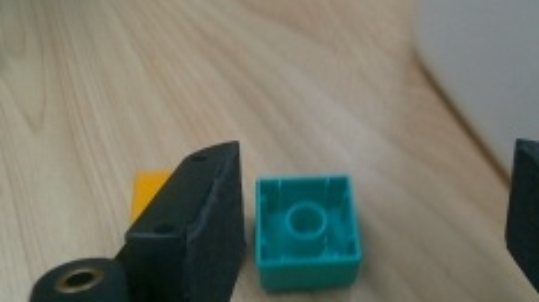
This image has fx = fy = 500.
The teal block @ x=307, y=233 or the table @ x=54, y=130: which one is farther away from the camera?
The table is the more distant one.
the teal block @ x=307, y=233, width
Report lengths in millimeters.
Close to 32 millimeters.
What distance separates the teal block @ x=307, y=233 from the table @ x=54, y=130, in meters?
Around 0.117 meters, point to point.
